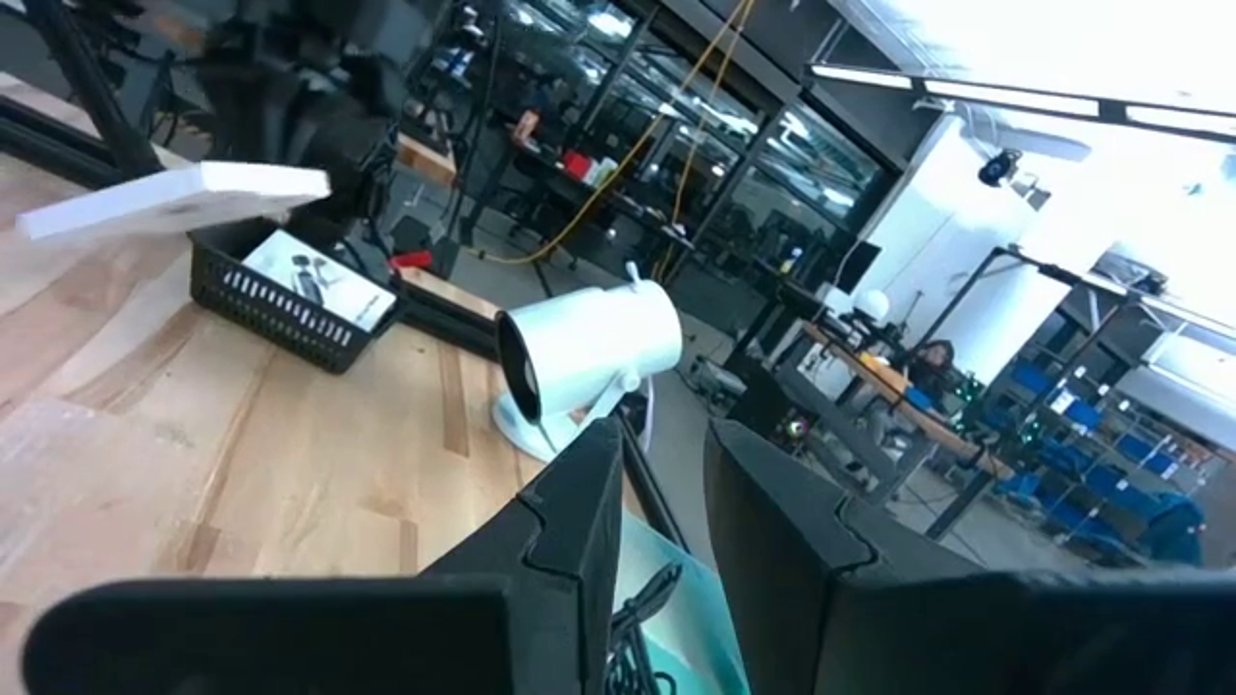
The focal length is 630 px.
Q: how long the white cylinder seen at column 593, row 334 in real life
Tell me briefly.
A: That's around 17.2 cm.
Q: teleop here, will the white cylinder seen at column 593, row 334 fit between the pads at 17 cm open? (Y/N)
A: Y.
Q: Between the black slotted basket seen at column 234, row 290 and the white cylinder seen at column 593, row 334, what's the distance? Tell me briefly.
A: Around 28.1 cm, point to point.
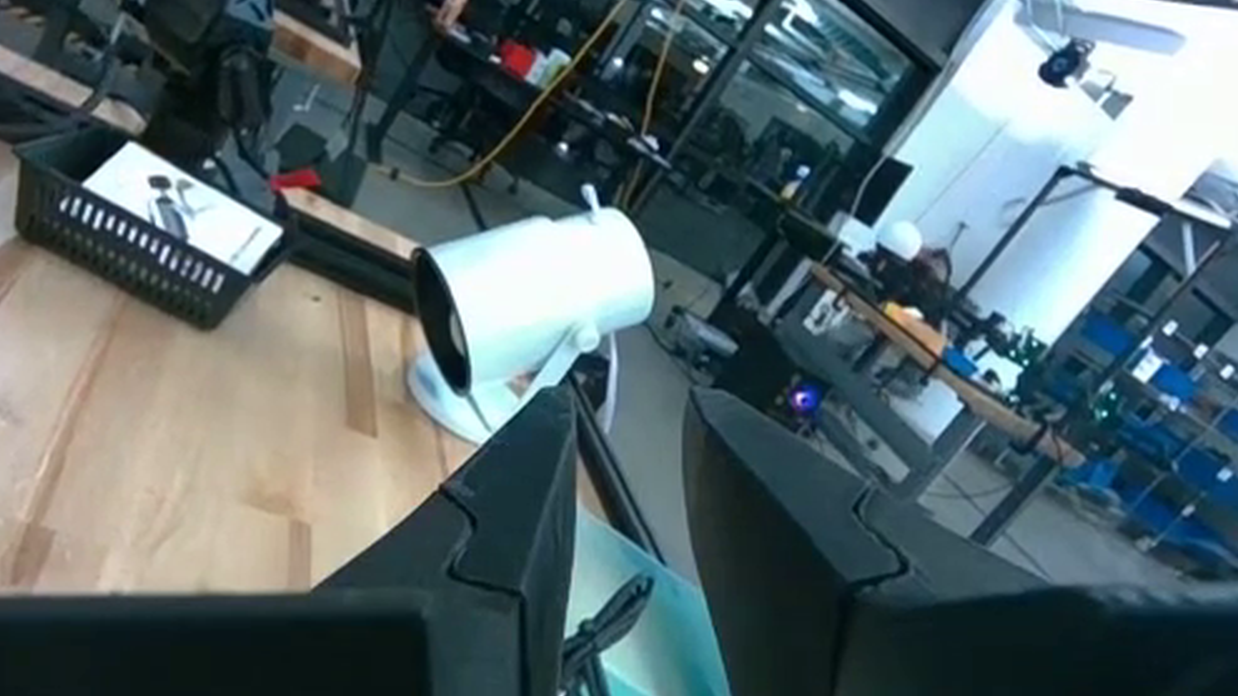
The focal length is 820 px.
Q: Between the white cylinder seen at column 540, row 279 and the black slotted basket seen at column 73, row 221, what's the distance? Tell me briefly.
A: Around 28.1 cm, point to point.
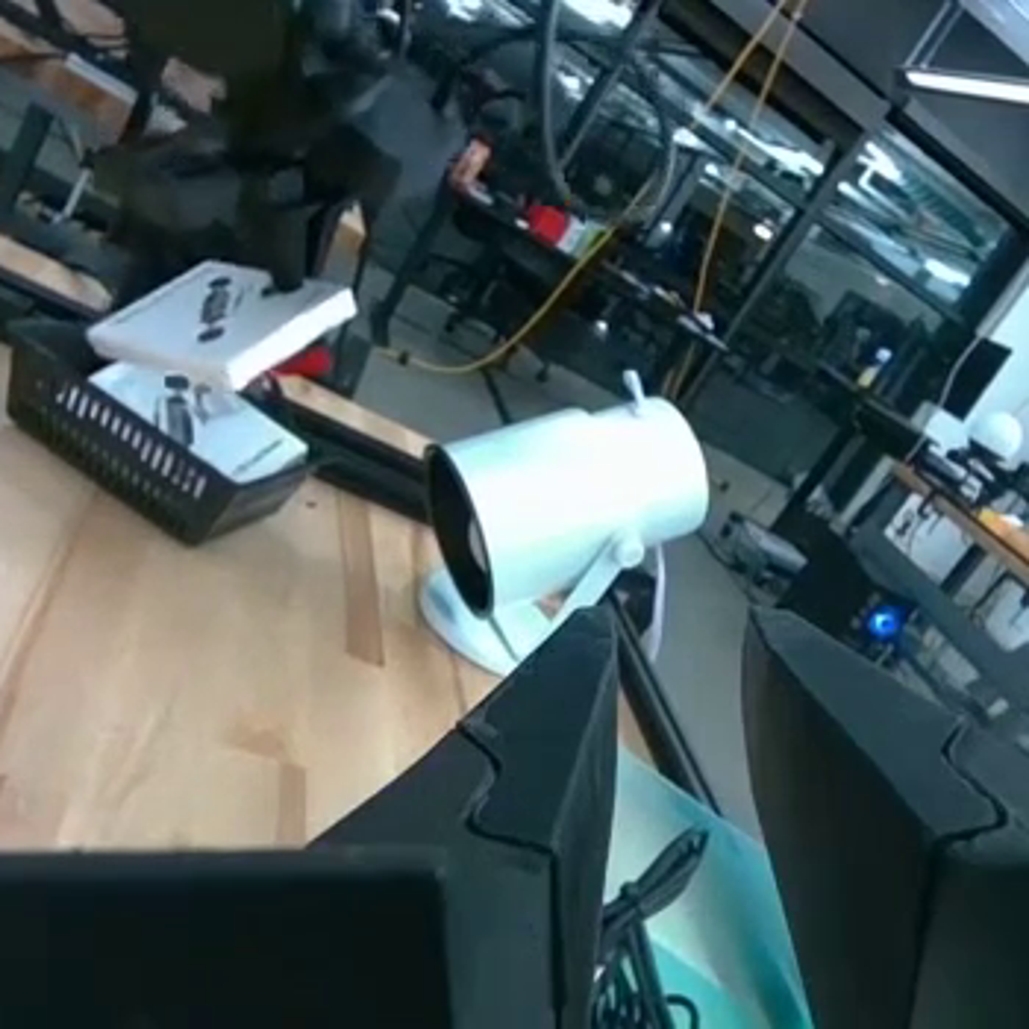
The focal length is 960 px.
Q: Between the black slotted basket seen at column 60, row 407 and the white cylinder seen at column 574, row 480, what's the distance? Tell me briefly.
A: Around 27.5 cm, point to point.
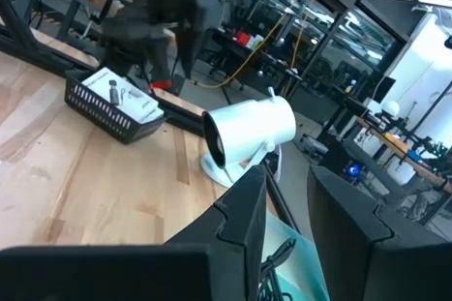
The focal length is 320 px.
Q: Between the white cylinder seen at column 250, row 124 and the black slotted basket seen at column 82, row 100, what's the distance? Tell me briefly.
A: Around 27.1 cm, point to point.
